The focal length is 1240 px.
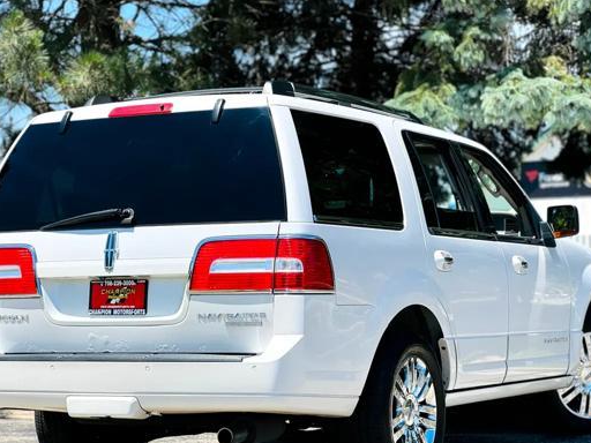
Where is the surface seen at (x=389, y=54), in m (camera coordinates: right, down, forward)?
(1.18, -2.08, 15.55)

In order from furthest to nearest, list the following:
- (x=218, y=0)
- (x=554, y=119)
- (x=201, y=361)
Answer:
(x=218, y=0) > (x=554, y=119) > (x=201, y=361)

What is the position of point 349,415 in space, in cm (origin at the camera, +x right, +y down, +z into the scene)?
(26, 95, 606)

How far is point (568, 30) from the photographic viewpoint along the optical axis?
39.9ft

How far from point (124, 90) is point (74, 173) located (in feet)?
19.4

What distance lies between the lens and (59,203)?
6.31m

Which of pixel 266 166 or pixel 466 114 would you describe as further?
pixel 466 114

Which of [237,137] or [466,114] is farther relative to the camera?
[466,114]

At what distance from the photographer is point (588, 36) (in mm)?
10800

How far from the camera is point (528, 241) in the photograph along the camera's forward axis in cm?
803

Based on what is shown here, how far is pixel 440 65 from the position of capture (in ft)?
39.3

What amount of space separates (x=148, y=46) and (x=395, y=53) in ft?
11.6

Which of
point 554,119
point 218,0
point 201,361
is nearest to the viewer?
point 201,361

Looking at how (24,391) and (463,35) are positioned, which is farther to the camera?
(463,35)

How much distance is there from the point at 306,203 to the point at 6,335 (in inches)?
66.9

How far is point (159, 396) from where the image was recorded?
5808 millimetres

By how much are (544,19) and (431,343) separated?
20.6 ft

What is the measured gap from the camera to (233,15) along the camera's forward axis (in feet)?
45.8

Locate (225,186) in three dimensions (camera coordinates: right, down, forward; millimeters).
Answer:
(-335, -169, 5976)

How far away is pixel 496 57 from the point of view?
1215 centimetres

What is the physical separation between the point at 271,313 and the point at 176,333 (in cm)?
49

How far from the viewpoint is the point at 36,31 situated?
11814mm

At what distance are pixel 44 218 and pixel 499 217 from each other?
3029 millimetres
